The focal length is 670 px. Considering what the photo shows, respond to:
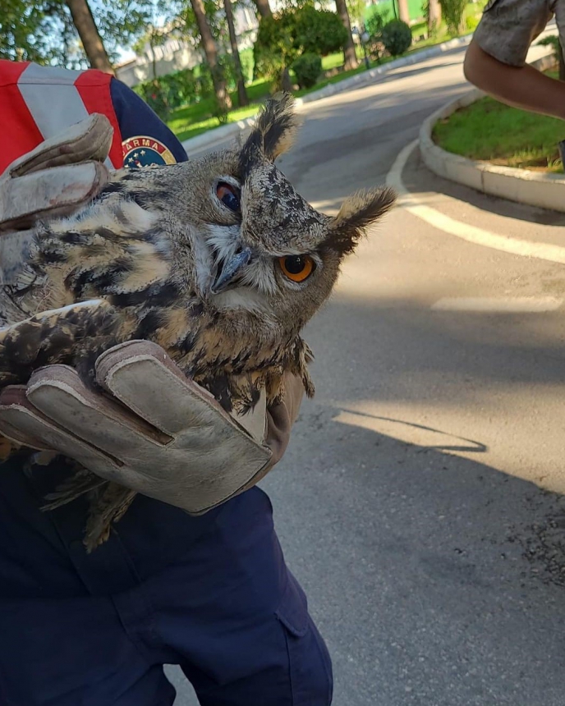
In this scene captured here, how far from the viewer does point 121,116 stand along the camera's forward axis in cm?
166

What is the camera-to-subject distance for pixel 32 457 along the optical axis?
136 centimetres

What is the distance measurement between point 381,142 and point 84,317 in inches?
383

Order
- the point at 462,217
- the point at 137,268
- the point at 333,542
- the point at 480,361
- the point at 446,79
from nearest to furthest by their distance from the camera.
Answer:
the point at 137,268, the point at 333,542, the point at 480,361, the point at 462,217, the point at 446,79

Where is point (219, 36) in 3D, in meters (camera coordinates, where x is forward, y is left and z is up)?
(37.43, 3.51, 17.70)

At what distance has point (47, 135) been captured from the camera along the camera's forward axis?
1621 millimetres

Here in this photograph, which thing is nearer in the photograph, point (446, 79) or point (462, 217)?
point (462, 217)

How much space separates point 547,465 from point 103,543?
7.23 feet

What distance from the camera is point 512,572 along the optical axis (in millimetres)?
2470

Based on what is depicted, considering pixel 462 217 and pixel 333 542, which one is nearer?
pixel 333 542

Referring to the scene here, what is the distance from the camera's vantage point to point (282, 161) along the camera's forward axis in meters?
10.6

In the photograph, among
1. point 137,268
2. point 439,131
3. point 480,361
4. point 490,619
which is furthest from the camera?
point 439,131

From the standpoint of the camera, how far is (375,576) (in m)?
2.61

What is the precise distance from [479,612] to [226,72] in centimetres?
2318

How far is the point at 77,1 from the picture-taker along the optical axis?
815cm

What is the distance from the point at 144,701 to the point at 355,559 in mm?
1431

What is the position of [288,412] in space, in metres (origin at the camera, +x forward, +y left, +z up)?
(1.66, -0.02, -0.15)

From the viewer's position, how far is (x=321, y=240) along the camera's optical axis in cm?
135

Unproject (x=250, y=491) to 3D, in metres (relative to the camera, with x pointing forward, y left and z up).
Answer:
(1.56, 0.08, -0.32)

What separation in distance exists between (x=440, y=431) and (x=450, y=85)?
12618 millimetres

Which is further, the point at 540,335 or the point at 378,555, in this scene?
the point at 540,335

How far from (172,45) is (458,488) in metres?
56.1

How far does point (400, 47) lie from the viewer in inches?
1055
